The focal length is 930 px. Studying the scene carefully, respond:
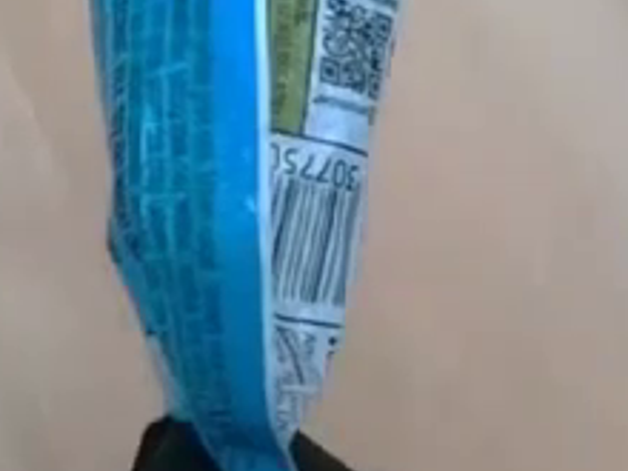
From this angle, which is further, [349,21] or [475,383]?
[475,383]

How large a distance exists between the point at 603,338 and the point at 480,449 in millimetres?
35

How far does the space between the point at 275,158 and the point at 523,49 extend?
0.14 metres

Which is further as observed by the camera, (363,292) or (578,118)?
(578,118)

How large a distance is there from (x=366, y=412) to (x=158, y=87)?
110 mm

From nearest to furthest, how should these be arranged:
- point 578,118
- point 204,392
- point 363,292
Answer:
point 204,392 < point 363,292 < point 578,118

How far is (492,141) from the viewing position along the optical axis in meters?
0.20

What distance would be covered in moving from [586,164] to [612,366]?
1.67 inches

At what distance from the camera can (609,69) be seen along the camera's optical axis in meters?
0.21

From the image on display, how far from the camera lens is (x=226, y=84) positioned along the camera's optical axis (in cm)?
8.4

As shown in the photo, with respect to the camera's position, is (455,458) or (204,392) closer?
(204,392)

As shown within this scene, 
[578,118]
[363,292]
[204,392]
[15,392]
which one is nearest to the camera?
[204,392]

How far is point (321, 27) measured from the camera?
0.09 meters

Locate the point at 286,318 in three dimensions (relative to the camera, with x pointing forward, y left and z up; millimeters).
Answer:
(84, 3, -8)

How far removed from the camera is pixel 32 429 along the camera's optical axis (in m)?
0.17

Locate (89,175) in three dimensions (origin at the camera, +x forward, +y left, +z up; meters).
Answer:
(0.182, 0.045, 0.012)

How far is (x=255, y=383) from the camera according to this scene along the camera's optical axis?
0.08 m

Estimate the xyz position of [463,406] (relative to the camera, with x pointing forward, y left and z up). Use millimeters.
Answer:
(187, -28, -34)

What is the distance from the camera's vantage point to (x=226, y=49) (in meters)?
0.08

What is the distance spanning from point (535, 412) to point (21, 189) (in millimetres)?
110

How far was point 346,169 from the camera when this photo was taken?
0.09m

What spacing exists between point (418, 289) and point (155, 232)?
112 millimetres

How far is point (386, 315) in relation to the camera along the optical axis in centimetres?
18.8
